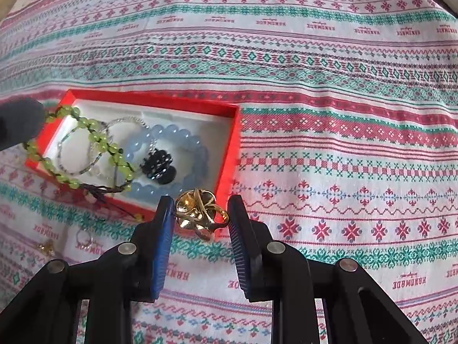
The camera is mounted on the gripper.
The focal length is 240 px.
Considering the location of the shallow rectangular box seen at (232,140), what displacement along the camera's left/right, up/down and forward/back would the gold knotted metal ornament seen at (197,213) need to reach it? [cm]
2 right / 4 up / 6 forward
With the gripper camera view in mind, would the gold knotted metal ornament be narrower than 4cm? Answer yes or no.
Yes.
